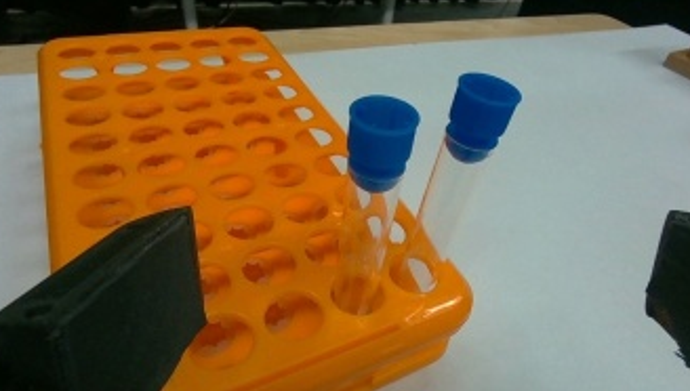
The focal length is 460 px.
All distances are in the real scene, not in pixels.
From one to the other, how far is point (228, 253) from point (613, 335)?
17.8 centimetres

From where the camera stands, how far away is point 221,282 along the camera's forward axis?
156 mm

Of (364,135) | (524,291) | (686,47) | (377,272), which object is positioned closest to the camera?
(364,135)

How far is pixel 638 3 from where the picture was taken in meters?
1.13

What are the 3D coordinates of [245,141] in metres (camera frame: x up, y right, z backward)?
(0.024, -0.045, -0.213)

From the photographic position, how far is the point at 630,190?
29.2 centimetres

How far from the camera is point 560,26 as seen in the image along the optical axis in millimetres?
593

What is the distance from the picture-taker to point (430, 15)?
7.616ft

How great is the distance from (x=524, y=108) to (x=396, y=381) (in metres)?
0.27

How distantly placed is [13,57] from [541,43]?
490 millimetres

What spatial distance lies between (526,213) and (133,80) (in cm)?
22.9

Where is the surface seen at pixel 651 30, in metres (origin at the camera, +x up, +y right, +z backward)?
(0.213, 0.393, -0.560)

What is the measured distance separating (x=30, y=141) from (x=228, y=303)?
0.673 ft

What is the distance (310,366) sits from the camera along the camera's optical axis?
0.13 metres

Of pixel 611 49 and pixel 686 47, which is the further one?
pixel 686 47

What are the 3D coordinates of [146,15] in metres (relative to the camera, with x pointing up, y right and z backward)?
(0.720, -0.792, -1.912)

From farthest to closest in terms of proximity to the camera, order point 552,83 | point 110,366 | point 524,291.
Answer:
point 552,83, point 524,291, point 110,366

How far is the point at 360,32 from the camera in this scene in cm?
50.3

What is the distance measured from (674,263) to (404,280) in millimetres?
94

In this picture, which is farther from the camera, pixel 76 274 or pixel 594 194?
pixel 594 194

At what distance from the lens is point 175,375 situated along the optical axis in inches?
4.99

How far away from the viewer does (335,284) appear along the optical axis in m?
0.15

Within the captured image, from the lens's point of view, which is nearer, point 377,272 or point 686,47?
point 377,272
